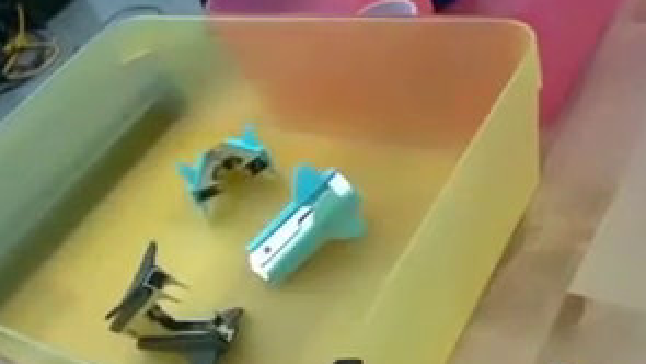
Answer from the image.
> Pick the nearer of pixel column 528, row 167 and pixel column 187, row 240.
1: pixel column 187, row 240 2: pixel column 528, row 167
2
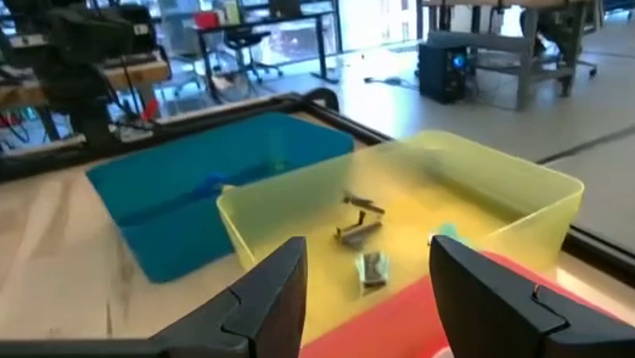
> Pick the nearer of pixel column 504, row 4 and pixel column 31, row 59.
1: pixel column 31, row 59 2: pixel column 504, row 4
1
